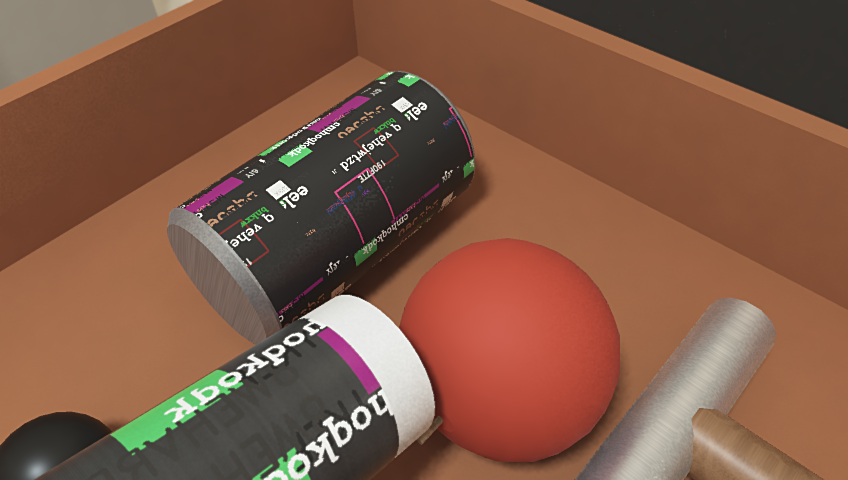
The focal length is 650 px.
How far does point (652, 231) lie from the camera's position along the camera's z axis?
1.018ft

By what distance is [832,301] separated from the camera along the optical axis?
0.282 metres

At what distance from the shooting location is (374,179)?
0.255 meters

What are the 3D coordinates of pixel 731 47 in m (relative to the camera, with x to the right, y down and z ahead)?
(0.242, -0.151, 0.514)

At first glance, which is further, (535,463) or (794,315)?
(794,315)

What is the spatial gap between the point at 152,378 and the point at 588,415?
171 mm

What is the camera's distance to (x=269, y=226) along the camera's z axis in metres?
0.232

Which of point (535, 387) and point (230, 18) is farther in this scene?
point (230, 18)

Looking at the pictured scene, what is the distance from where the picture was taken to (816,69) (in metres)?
0.489

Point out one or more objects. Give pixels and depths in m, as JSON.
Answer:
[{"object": "can", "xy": [323, 204], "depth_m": 0.242}]

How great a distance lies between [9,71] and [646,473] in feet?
4.723

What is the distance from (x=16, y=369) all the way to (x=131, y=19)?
4.564 ft

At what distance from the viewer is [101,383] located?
261mm

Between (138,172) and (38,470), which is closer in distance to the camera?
(38,470)

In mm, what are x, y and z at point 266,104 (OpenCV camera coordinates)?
(-90, -78, 374)

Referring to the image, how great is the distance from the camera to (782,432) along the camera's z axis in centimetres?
24.3

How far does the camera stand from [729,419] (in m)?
0.222

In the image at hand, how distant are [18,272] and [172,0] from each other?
1605 mm
